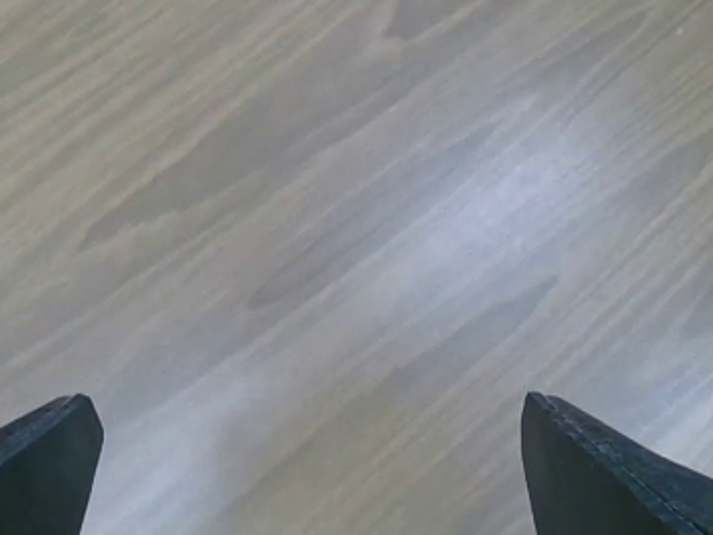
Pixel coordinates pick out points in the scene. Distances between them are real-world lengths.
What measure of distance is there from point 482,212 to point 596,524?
11.81 inches

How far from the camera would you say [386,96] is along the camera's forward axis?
40.7cm

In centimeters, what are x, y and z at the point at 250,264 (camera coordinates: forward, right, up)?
(38.3, -5.2, 0.1)

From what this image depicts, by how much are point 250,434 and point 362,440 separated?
0.053 metres

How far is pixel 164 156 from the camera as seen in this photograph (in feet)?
1.282

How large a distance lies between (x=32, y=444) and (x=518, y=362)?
0.977 ft

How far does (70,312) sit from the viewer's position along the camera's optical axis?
371mm

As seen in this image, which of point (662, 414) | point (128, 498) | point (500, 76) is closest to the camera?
point (128, 498)

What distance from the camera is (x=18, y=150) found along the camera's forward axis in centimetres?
38.5

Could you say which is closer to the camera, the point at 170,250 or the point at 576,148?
the point at 170,250

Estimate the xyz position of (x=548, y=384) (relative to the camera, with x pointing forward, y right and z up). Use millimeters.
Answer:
(383, 94, -58)

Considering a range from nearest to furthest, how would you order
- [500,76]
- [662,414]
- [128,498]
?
[128,498], [662,414], [500,76]

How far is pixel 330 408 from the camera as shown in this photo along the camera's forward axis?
37.2 centimetres

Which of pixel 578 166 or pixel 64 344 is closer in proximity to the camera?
pixel 64 344

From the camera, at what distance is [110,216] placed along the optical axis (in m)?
0.382

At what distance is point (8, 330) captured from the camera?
1.204 ft

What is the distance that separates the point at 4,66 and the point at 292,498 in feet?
0.843

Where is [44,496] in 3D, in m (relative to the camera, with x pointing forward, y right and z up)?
(0.120, -0.049, -0.036)

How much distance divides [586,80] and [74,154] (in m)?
0.264

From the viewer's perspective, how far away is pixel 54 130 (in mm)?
389

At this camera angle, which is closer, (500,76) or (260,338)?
(260,338)

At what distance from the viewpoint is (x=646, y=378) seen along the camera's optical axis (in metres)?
0.387

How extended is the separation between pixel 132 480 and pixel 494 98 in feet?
0.858
